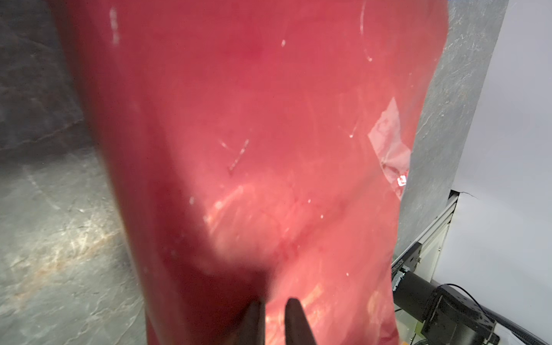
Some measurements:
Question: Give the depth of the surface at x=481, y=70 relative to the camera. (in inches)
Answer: About 18.1 inches.

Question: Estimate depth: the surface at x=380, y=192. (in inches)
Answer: It's roughly 5.0 inches from the lens.

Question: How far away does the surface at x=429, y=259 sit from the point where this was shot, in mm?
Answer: The camera is 647 millimeters from the surface at x=429, y=259.

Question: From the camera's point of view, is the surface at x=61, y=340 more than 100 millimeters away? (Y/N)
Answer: Y.

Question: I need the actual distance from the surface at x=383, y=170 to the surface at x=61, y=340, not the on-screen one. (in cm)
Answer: Best guess: 17.7 centimeters.

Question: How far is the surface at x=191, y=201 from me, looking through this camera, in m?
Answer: It's roughly 0.063 meters from the lens.

